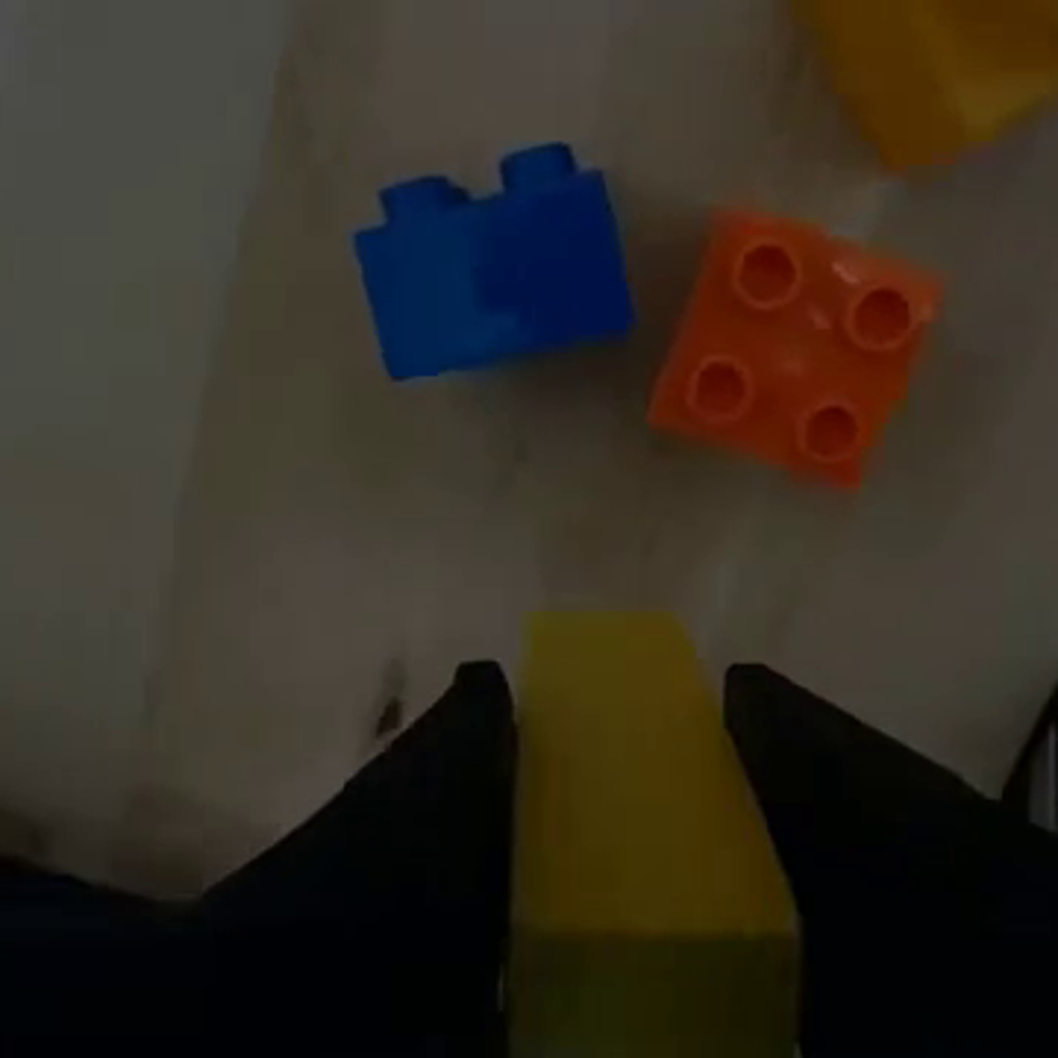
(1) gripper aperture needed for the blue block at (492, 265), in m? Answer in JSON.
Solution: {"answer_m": 0.020}
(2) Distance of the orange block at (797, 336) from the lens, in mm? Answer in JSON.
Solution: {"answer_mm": 125}
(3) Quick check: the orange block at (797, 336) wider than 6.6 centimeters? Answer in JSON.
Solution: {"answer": false}
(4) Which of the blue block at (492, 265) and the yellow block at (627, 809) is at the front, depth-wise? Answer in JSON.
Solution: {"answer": "yellow block"}
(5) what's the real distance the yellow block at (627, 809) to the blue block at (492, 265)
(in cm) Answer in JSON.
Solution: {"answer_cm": 6.5}
